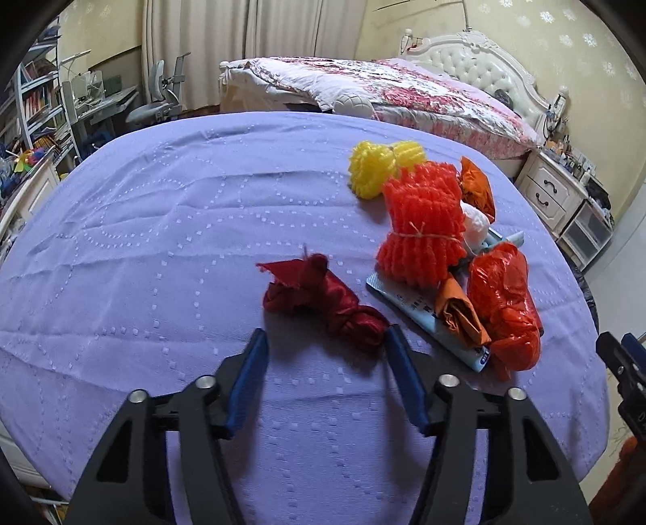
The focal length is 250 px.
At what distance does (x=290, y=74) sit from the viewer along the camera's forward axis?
649mm

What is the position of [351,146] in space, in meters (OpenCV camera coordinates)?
(0.030, -0.151, 0.274)

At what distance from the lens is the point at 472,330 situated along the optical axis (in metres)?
0.103

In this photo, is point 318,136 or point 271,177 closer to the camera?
point 271,177

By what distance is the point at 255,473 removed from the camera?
8.1cm

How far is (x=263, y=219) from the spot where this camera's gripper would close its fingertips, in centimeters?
9.7

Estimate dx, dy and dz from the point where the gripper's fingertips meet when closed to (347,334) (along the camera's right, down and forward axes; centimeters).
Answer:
(1.1, -0.4, -1.0)

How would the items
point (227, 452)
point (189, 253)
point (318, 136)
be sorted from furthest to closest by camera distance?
point (318, 136) → point (189, 253) → point (227, 452)

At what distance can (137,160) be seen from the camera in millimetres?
222

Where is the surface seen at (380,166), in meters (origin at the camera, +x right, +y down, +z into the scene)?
(0.041, -0.080, 0.176)

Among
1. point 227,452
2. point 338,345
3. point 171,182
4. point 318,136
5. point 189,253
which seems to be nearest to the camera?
point 227,452

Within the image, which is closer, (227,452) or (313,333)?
(227,452)

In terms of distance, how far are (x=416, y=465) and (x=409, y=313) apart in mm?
85

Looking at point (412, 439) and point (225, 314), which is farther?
point (225, 314)

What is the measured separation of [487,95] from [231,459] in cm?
221.8

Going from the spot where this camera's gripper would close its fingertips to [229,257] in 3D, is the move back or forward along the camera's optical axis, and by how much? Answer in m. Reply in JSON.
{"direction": "forward", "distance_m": 0.020}

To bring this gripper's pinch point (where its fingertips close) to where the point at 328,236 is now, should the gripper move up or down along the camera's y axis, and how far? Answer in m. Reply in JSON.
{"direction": "up", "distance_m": 0.059}

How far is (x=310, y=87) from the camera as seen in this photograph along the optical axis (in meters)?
0.542

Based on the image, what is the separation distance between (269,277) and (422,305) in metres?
0.093

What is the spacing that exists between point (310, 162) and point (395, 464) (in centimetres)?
25.5

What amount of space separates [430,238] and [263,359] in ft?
0.335

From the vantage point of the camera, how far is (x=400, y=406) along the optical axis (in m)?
0.108

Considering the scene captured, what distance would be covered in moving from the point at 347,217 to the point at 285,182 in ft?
0.224

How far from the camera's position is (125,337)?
10.6 cm

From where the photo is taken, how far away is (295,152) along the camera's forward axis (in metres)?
0.247

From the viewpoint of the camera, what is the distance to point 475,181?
17.8cm

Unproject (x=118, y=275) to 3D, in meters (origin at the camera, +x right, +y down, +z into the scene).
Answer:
(-0.148, 0.003, 0.129)
